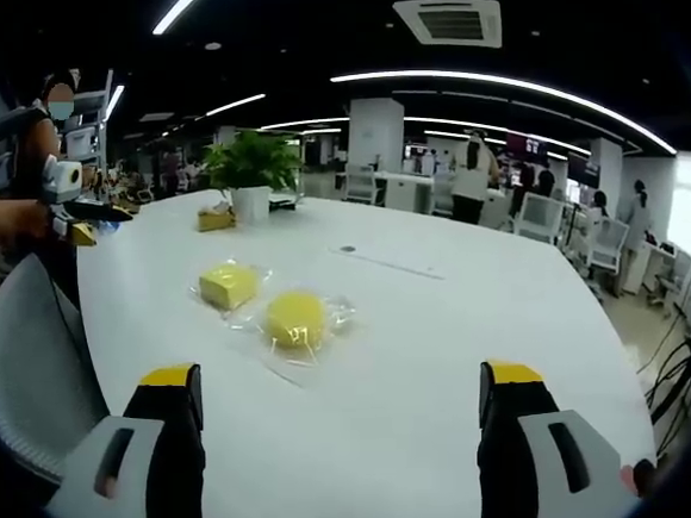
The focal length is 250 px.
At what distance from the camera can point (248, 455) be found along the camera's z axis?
0.16 m

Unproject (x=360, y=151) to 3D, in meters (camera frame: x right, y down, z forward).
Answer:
(0.347, -2.437, 5.368)

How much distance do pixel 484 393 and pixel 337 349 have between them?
24.2cm

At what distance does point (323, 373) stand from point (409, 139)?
6.39 metres

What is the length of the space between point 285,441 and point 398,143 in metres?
6.16

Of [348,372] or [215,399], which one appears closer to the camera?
[215,399]

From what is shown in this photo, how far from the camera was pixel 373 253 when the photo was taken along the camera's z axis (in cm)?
62.2

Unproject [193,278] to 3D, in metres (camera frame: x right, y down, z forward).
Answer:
(-0.318, 0.041, 0.459)

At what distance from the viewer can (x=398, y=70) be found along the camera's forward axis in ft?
10.30

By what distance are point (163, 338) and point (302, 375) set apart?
0.22 meters

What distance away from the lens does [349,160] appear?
5.46 meters

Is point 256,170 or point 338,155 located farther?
point 338,155

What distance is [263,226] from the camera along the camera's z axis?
815mm

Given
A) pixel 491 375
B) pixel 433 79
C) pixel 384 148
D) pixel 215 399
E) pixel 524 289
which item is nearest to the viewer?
pixel 491 375

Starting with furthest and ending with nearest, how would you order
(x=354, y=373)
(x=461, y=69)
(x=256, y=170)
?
(x=461, y=69) → (x=256, y=170) → (x=354, y=373)

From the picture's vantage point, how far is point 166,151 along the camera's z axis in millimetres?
4103

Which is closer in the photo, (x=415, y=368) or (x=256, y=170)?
(x=415, y=368)

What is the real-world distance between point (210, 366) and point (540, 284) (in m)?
0.68

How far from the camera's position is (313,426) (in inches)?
7.93

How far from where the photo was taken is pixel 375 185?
3.50 metres

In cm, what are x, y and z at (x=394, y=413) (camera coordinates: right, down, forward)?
(5.1, 15.7, 21.8)

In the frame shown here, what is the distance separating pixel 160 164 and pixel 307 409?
19.435 ft

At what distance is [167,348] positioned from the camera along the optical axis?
268 mm
